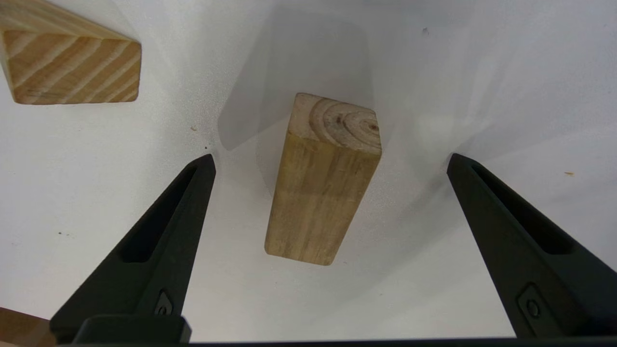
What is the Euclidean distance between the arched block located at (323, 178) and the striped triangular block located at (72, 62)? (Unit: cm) 8.8 cm
